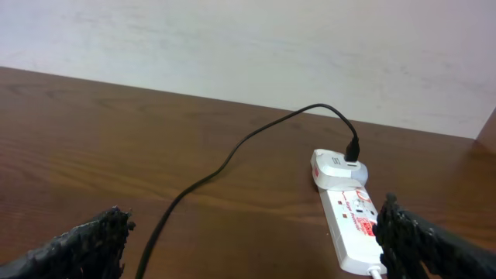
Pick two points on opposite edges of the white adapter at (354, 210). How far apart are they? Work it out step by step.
True span ≈ 5.8 cm
Edges: (326, 217), (373, 206)
Span in pixels = √((373 - 326)² + (217 - 206)²) = 48 px
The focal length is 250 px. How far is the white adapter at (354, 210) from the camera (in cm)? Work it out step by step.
Depth = focal length · true span / span in pixels = 250 · 5.8 / 48 = 30.2 cm
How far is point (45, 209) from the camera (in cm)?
29.1
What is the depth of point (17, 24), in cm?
56.7
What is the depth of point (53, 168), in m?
0.352
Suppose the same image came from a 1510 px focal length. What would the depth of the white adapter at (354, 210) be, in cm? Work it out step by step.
Depth = focal length · true span / span in pixels = 1510 · 5.8 / 48 = 182.5 cm
